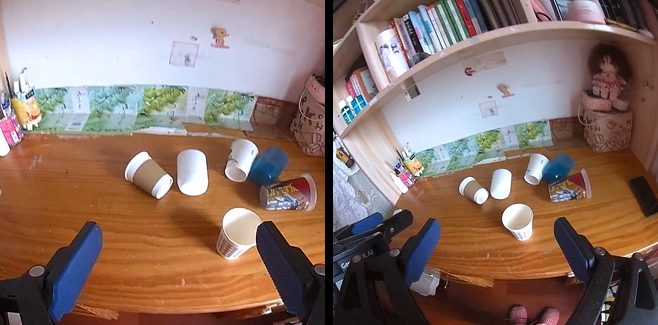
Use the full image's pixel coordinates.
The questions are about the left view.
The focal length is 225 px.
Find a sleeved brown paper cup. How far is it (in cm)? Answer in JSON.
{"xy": [148, 174], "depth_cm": 44.3}
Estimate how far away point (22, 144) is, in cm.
55.2
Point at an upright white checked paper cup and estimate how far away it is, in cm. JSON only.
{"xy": [236, 233], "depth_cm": 36.5}
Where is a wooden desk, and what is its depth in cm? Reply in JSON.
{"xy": [140, 248], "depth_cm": 38.7}
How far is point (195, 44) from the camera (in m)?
0.54
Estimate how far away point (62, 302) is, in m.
0.06
